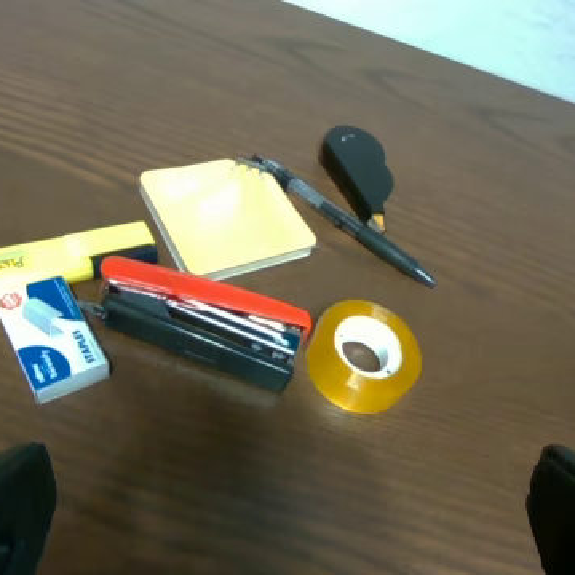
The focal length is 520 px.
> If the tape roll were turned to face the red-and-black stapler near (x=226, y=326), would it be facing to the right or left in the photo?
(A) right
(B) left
B
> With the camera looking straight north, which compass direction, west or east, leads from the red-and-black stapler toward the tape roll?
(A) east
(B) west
A
